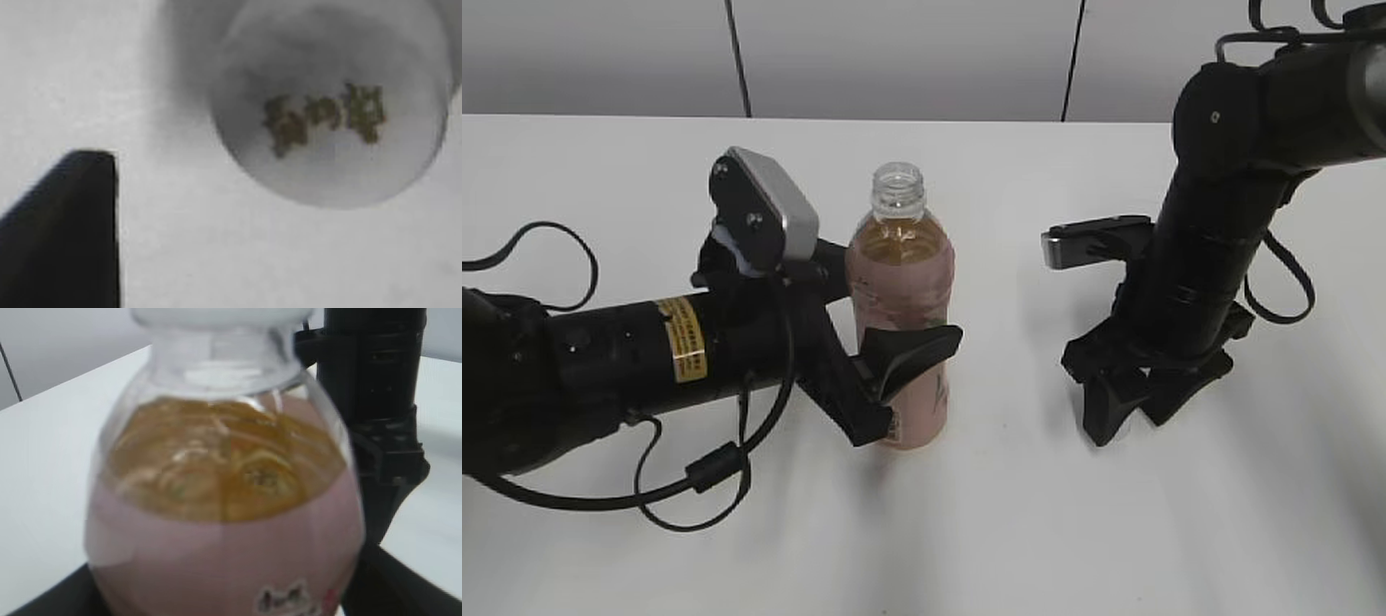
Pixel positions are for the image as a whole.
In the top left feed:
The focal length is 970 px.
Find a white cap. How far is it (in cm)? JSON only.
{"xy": [331, 84], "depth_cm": 10.6}
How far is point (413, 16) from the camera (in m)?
0.105
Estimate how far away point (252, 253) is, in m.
0.136
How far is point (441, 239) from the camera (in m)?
0.128
